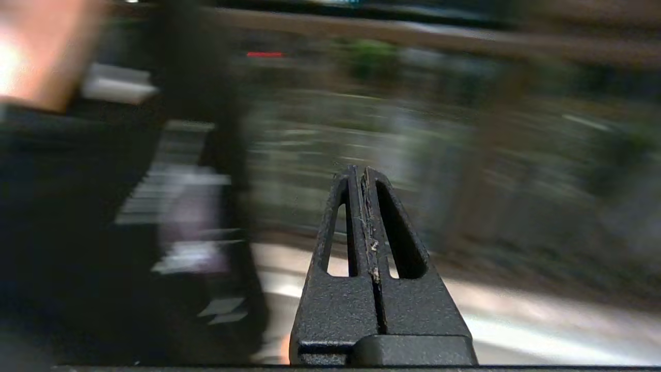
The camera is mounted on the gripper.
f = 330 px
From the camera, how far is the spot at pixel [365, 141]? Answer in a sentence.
From the viewpoint of this photo, the spot at pixel [365, 141] is 36.9 in away.
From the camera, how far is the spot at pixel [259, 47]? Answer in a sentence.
From the viewpoint of this photo, the spot at pixel [259, 47] is 32.9 in away.
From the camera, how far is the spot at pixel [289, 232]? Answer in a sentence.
From the viewpoint of this photo, the spot at pixel [289, 232] is 50.3 in away.
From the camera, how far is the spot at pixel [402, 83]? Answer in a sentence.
From the viewpoint of this photo, the spot at pixel [402, 83] is 31.7 in away.
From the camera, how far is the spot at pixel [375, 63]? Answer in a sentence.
From the viewpoint of this photo, the spot at pixel [375, 63] is 31.1 in away.
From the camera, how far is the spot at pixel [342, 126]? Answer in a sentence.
From the viewpoint of this photo, the spot at pixel [342, 126] is 36.3 in away.
